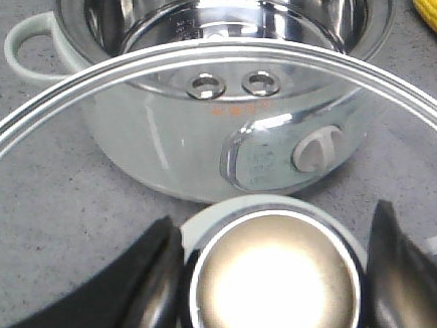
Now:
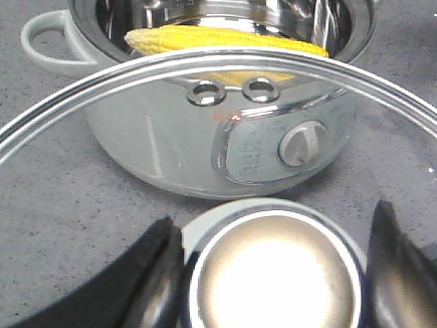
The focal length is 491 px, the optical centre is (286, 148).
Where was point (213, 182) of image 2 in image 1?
[221, 190]
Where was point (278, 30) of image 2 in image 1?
[288, 9]
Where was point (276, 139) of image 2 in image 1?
[290, 147]
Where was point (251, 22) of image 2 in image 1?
[257, 0]
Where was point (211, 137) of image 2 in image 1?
[218, 149]
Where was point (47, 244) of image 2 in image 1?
[55, 260]
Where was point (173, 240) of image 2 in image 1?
on the gripper
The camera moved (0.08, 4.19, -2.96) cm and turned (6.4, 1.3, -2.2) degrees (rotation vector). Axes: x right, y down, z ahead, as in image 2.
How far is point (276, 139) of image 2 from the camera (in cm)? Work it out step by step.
In image 1: (290, 147)
Lens distortion: small
Corrected for the turn = (290, 147) rotated by (-6.4, -1.3, 2.2) degrees = (278, 202)
Disparity in y = 202 - 139 = 63 px
Pixels from centre = 202 - 148 = 54 px
Depth = (focal length × move down - pixels from centre × move ahead) / disparity = (491 × 4.19 - 54 × (-2.96)) / 63 = (2057.29 - (-159.84)) / 63 = 2217.13 / 63 = 35.2 cm
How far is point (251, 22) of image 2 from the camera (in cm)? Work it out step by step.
In image 1: (257, 0)
Lens distortion: small
Corrected for the turn = (257, 0) rotated by (-6.4, -1.3, 2.2) degrees = (251, 57)
Disparity in y = 57 - 22 = 35 px
Pixels from centre = 57 - 148 = -91 px
Depth = (focal length × move down - pixels from centre × move ahead) / disparity = (491 × 4.19 - (-91) × (-2.96)) / 35 = (2057.29 - 269.36) / 35 = 1787.93 / 35 = 51.1 cm
